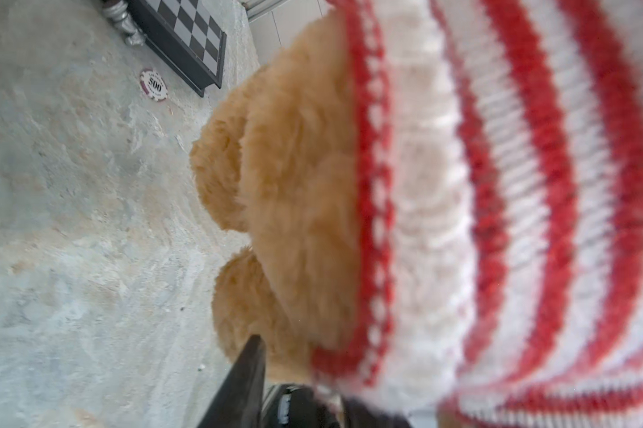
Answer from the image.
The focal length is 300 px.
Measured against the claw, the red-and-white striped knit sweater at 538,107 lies right.
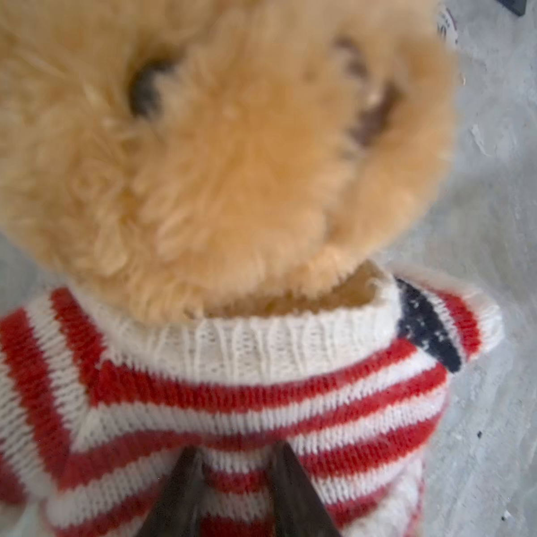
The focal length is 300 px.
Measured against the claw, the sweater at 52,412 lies left.
